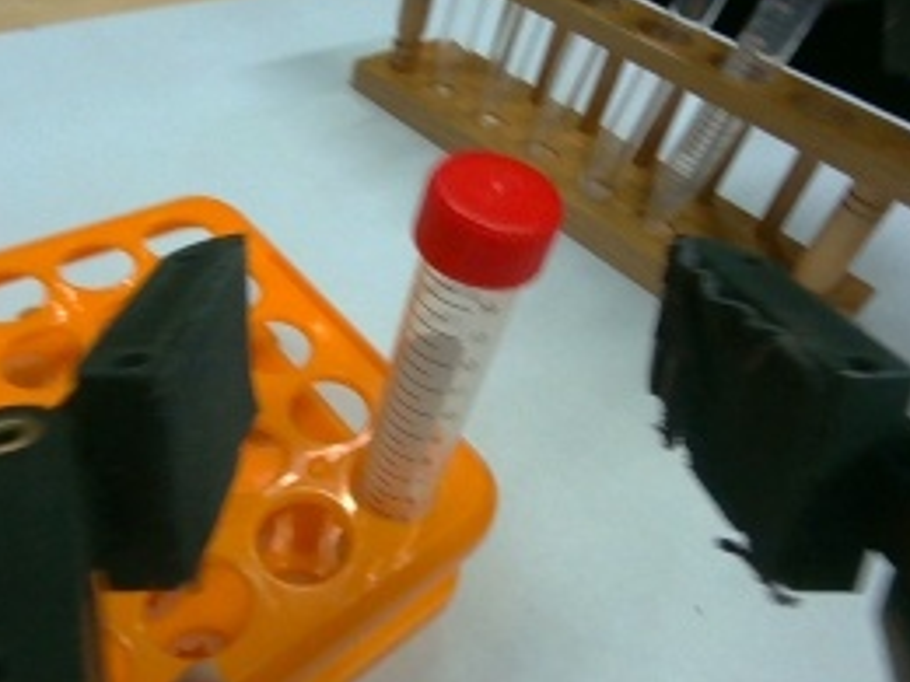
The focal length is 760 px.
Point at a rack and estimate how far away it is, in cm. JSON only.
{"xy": [901, 169], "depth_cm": 22.4}
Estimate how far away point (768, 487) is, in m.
0.076
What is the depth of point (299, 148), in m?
0.332
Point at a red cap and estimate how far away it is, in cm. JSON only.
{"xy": [491, 204], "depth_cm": 10.8}
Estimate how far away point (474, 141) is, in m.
0.334
